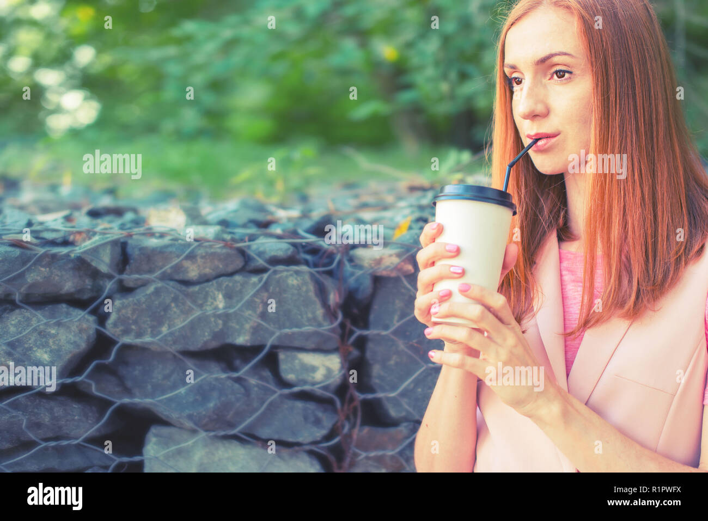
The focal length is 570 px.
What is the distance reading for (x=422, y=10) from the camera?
2809 mm

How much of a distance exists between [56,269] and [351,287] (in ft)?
1.92

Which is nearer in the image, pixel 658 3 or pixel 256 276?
pixel 256 276

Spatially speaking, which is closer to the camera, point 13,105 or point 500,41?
point 500,41

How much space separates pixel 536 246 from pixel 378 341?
1.25 feet

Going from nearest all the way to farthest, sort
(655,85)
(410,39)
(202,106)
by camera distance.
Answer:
(655,85) < (410,39) < (202,106)

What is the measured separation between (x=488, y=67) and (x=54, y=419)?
96.9 inches

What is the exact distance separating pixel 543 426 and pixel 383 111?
9.62 feet

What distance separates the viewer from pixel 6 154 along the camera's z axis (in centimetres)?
338

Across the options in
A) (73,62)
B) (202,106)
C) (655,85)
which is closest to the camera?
(655,85)

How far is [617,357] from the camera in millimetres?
893

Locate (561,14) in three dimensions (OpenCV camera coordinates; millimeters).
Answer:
(337, -399, 928)

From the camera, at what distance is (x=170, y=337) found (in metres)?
1.14

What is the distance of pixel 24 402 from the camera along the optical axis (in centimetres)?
110

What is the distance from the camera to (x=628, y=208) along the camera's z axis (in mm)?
942

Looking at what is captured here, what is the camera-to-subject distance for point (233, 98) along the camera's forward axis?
556 centimetres

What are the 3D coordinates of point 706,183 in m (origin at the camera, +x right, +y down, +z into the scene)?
(0.61, -0.13, 0.98)

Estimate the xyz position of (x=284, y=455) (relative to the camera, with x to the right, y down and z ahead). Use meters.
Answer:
(-0.14, 0.41, 1.19)

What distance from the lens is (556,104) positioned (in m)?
0.93

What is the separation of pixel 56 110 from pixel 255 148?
6.27 feet

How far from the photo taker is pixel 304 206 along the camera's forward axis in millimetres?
1750

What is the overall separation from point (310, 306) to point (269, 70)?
2688 millimetres

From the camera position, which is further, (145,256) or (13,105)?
(13,105)
